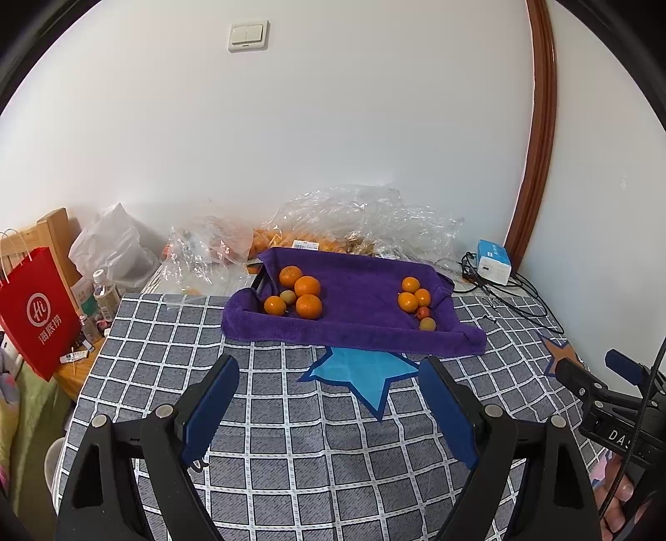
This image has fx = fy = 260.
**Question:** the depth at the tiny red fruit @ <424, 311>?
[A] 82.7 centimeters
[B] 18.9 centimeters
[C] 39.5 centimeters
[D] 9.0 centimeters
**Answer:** C

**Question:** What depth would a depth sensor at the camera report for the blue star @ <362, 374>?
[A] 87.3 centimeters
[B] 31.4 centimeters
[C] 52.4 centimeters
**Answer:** B

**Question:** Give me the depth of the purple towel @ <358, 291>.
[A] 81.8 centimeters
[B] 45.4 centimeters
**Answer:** B

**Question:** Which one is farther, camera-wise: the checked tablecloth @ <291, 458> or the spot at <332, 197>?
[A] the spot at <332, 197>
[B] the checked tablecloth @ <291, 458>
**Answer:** A

